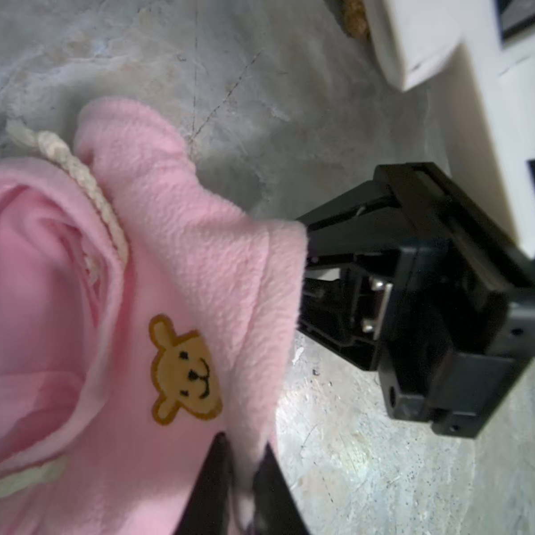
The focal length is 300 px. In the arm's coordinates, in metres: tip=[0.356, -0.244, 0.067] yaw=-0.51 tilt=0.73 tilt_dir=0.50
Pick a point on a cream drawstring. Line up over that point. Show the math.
Cream drawstring: pixel (100, 201)
Where the gripper would land: (183, 402)
Offset right in the picture ≈ -0.042 m
Offset up in the picture ≈ 0.075 m
Picture right, in the arm's axes = (cos(yaw), sin(yaw)) = (cos(-0.51), sin(-0.51)) = (0.873, -0.488)
Picture up, in the arm's axes = (-sin(yaw), cos(yaw)) = (0.488, 0.873)
Move = offset right × picture right + offset up × picture up = -0.042 × (0.873, -0.488) + 0.075 × (0.488, 0.873) = (0.000, 0.086) m
New position = tip + move = (0.356, -0.244) + (0.000, 0.086) = (0.356, -0.158) m
Distance to move = √(0.000² + 0.086²) = 0.086 m
Lined up already (within 0.02 m)? 0.086 ≥ 0.02, so no
